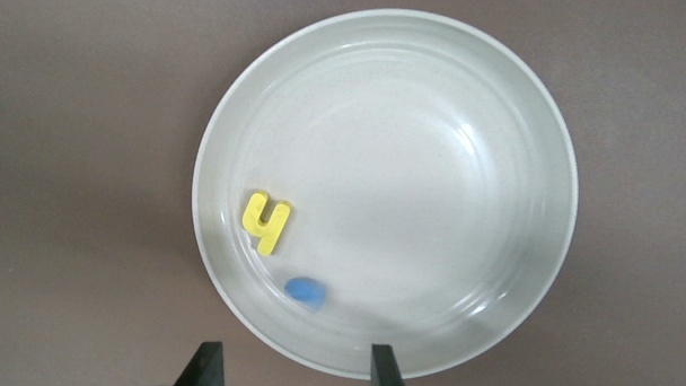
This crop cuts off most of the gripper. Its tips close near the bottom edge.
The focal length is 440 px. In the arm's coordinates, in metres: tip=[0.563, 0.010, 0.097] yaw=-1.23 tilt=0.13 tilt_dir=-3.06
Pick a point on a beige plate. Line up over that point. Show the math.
Beige plate: pixel (438, 183)
Spot straight below the gripper: (313, 269)
Error right in the image ≈ 0.070 m
Error up in the image ≈ 0.051 m
Image right, in the arm's axes = (cos(yaw), sin(yaw)) = (cos(-1.23), sin(-1.23)) = (0.334, -0.942)
Image up, in the arm's axes = (-sin(yaw), cos(yaw)) = (0.942, 0.334)
Move = error right × image right + error up × image up = 0.070 × (0.334, -0.942) + 0.051 × (0.942, 0.334) = (0.071, -0.049) m
Goal = tip + move = (0.563, 0.010) + (0.071, -0.049) = (0.634, -0.039) m
Length of the move = √(0.071² + (-0.049)²) = 0.086 m
Lined up already (within 0.02 m)? 0.086 ≥ 0.02, so no
